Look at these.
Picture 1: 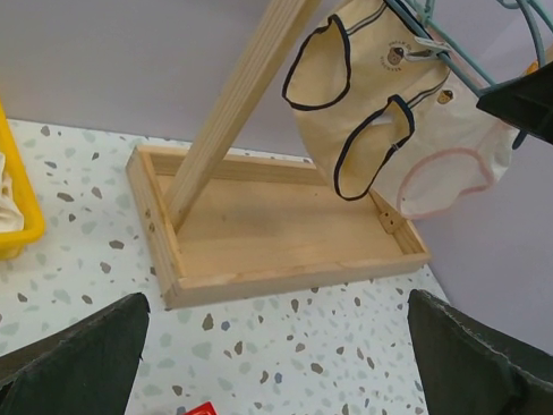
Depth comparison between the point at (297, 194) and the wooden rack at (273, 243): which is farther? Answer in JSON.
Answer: {"estimate": "point at (297, 194)"}
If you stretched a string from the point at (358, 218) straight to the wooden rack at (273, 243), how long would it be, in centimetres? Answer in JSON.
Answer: {"estimate_cm": 25.7}
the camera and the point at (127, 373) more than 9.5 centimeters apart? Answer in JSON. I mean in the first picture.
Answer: {"estimate": true}
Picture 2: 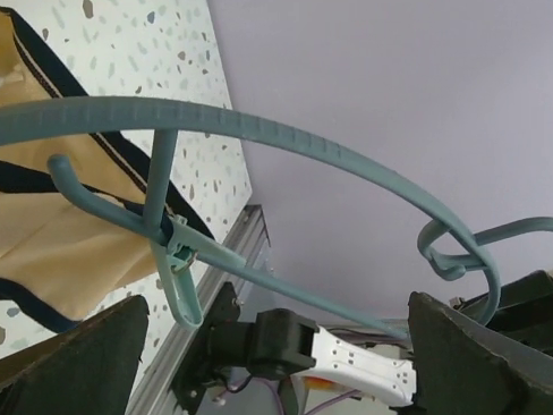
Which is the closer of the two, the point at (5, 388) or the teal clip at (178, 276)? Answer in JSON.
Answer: {"estimate": "point at (5, 388)"}
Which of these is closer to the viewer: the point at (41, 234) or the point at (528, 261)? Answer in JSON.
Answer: {"estimate": "point at (41, 234)"}
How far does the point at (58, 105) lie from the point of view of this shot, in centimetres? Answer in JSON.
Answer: {"estimate_cm": 11.2}
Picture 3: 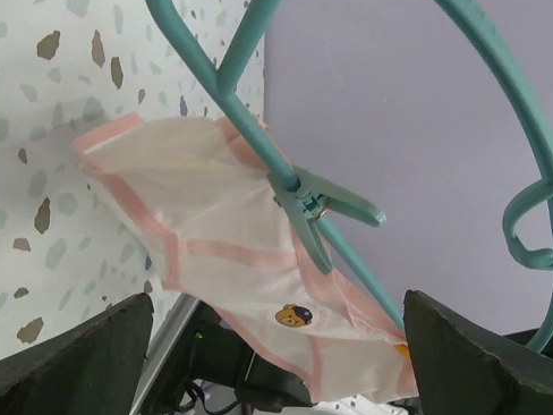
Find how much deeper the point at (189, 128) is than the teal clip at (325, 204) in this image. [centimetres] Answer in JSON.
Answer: {"estimate_cm": 2.7}
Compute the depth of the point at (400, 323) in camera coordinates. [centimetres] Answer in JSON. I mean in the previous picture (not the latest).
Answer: {"estimate_cm": 90.1}
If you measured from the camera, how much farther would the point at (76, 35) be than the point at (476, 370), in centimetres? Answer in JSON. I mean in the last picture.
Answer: {"estimate_cm": 17.2}
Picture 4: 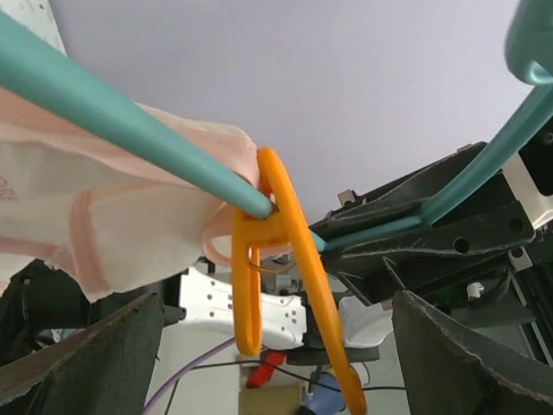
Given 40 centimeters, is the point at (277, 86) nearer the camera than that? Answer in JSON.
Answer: {"estimate": false}
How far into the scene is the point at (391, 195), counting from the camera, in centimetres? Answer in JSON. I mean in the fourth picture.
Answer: {"estimate_cm": 22.5}
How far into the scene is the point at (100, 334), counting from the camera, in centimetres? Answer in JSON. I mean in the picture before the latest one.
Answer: {"estimate_cm": 11.0}
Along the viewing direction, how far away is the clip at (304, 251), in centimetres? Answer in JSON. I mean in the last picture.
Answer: {"estimate_cm": 12.0}
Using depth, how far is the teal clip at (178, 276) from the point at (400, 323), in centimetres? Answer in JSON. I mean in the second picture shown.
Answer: {"estimate_cm": 81.3}
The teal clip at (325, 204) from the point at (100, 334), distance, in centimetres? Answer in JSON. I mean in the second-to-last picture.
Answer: {"estimate_cm": 8.6}
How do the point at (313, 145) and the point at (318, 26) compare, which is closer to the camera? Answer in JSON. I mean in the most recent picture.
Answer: {"estimate": "point at (318, 26)"}
